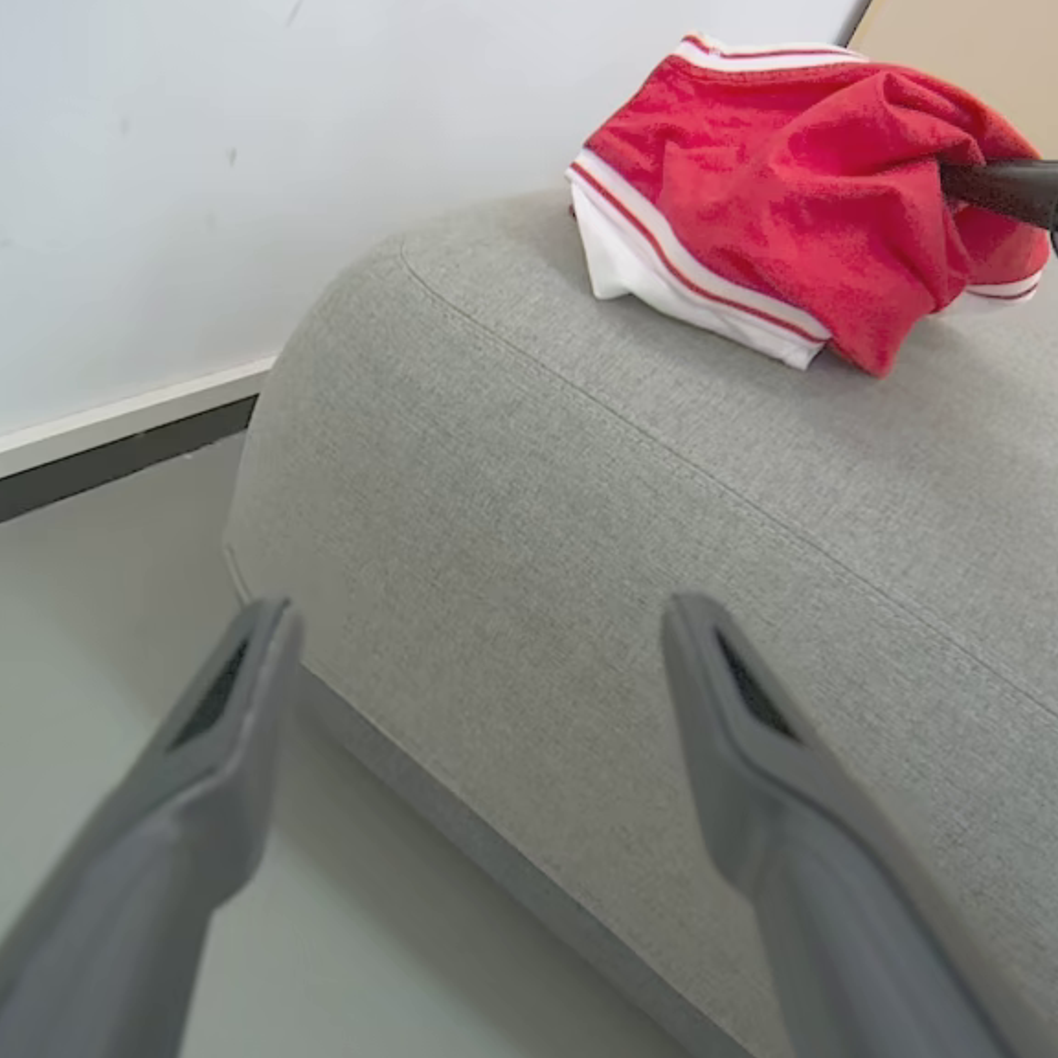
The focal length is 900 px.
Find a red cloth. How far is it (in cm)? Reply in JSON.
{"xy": [774, 142], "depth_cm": 36.8}
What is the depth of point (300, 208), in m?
0.71
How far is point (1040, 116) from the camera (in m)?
1.29
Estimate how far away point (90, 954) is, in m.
0.07
